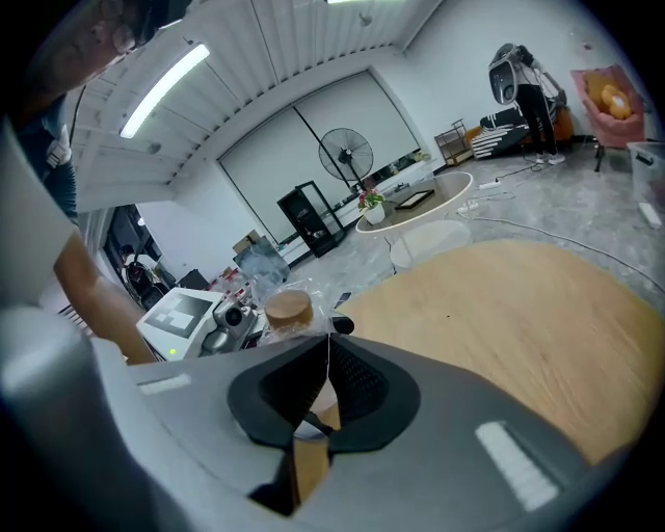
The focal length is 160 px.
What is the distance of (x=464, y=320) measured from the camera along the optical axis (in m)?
0.154

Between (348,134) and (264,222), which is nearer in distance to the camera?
(348,134)

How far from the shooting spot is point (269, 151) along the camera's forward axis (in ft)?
7.943

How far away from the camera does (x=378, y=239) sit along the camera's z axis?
1722 millimetres

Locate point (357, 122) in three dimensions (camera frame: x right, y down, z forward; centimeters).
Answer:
(47.4, -258.4, 233.2)

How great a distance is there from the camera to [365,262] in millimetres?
1468

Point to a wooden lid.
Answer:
(288,309)

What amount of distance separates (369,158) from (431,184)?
63.37 inches

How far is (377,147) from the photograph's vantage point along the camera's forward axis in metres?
2.518

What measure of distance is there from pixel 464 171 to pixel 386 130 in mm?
1635

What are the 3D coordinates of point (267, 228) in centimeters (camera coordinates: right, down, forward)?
(-127.3, -65.1, 291.9)

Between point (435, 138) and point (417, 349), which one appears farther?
point (435, 138)

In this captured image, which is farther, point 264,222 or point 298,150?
point 264,222

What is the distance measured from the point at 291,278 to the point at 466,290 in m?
2.377

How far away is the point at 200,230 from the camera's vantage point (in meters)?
2.617

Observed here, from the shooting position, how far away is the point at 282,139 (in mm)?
2366

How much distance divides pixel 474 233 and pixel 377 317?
3.618 ft

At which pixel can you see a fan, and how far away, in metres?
(345, 153), 1.908 metres

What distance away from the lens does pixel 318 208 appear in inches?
92.75
